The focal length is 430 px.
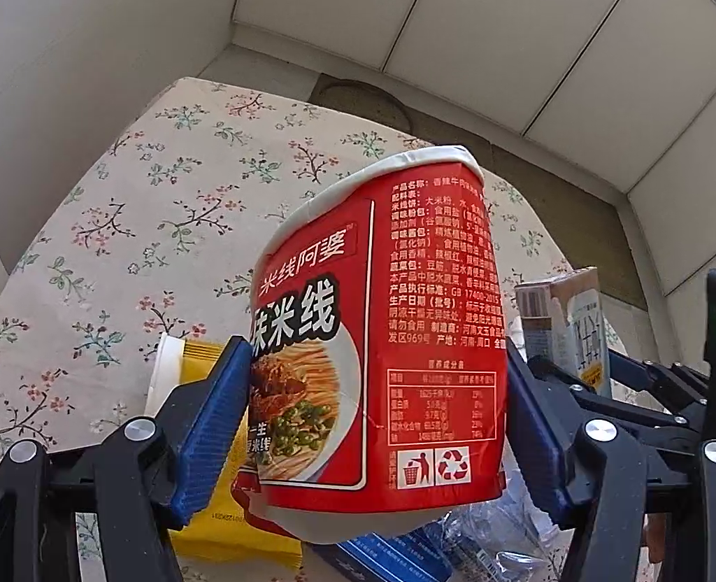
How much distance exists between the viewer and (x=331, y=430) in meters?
0.090

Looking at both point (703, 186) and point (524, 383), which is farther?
point (703, 186)

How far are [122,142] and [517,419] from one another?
41.9 cm

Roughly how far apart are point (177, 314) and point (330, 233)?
0.231 meters

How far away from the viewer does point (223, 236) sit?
349 mm

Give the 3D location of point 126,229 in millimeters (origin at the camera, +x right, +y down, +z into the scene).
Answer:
(-193, -46, 320)

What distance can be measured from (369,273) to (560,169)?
47.64 inches

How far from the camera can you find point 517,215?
50.7 cm

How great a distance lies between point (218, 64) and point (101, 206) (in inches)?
30.22

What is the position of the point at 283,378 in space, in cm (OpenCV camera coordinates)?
(-1.8, 2.1, 10.2)

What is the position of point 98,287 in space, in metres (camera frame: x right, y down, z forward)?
(-0.197, 0.003, 0.286)

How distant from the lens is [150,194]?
1.132ft

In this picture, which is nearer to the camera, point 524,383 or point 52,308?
point 524,383

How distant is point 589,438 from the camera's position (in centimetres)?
7.3

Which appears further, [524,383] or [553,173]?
[553,173]

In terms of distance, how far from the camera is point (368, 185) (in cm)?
11.2

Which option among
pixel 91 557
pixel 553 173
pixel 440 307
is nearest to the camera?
pixel 440 307

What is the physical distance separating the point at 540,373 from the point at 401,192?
0.653 ft

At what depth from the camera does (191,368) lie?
0.798 ft

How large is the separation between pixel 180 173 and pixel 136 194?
0.048 m

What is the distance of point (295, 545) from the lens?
8.08 inches

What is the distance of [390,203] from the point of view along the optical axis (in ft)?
0.349

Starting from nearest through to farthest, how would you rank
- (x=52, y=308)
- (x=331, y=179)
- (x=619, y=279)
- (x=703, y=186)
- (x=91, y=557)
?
(x=91, y=557)
(x=52, y=308)
(x=331, y=179)
(x=703, y=186)
(x=619, y=279)
